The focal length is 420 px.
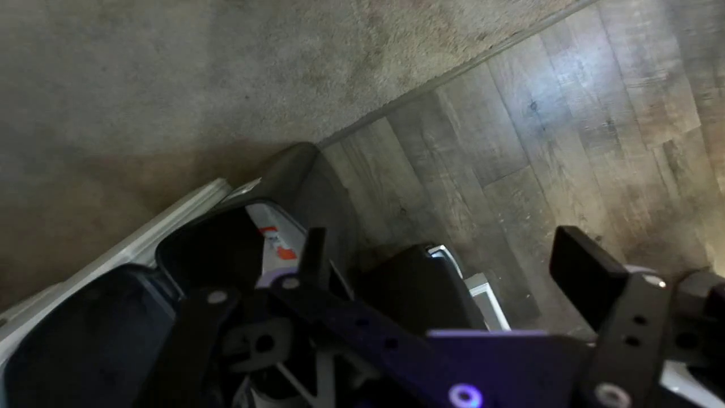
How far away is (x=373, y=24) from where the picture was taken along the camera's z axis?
3.638 ft

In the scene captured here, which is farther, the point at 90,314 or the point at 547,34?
the point at 547,34

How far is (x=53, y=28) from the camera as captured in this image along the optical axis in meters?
1.12

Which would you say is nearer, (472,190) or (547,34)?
(547,34)

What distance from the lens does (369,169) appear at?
4.075ft

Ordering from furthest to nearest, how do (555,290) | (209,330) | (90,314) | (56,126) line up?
(555,290) → (56,126) → (90,314) → (209,330)

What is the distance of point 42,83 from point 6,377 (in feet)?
3.29

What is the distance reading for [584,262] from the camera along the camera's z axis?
0.454ft

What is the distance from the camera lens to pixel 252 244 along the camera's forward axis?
100.4cm

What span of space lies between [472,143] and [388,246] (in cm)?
40.9

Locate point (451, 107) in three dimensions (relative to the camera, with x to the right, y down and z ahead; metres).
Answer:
(0.246, -0.277, 1.179)

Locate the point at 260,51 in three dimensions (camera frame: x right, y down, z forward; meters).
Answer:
(-0.285, -0.419, 1.131)

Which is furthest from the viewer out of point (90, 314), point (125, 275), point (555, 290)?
point (555, 290)

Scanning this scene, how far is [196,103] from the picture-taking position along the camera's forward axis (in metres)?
1.18

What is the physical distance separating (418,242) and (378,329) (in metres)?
1.24

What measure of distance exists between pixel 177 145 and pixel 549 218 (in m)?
1.14

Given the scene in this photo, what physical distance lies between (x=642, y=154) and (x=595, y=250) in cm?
131.4

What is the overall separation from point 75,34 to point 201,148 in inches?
17.05

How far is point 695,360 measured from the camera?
0.12 meters

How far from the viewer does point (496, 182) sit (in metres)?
1.25

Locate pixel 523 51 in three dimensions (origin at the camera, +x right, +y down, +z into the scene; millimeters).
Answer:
(428, -417, 1127)

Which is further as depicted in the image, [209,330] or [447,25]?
[447,25]

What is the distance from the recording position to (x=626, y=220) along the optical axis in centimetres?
128.1
